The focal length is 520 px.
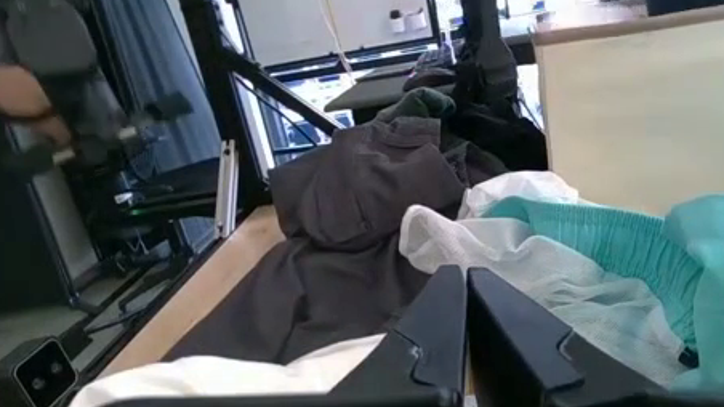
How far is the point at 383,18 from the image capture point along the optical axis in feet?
10.149

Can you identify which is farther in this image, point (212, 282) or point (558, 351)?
point (212, 282)

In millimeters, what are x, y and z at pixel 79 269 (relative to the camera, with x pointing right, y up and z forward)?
(-1511, -359, 2983)

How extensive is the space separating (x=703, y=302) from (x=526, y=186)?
17.6 cm

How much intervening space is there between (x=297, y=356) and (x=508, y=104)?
0.431 metres

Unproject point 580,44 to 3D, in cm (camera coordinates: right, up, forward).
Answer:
(16.7, 12.1, 37.7)

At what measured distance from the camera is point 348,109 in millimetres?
1271

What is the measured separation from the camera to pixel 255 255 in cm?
64.9

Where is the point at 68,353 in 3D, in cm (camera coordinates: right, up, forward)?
(-24.1, -12.4, 45.8)

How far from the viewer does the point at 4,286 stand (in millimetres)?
2983

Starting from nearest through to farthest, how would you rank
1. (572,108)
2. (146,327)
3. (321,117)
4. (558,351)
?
(558,351), (572,108), (146,327), (321,117)

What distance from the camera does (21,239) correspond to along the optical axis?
111.98 inches

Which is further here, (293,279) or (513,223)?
(293,279)

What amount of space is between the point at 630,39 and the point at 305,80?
3117 mm

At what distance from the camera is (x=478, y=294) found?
8.8 centimetres

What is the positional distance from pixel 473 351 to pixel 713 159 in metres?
0.394

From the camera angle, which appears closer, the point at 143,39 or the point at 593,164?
the point at 593,164

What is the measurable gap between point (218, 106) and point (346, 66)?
2.388m

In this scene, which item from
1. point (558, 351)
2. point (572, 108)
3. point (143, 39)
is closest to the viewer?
point (558, 351)

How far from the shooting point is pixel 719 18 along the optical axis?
13.38 inches

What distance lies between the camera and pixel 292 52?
10.903 ft

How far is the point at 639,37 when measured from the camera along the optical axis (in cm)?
36.2

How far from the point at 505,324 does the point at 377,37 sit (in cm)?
323.7
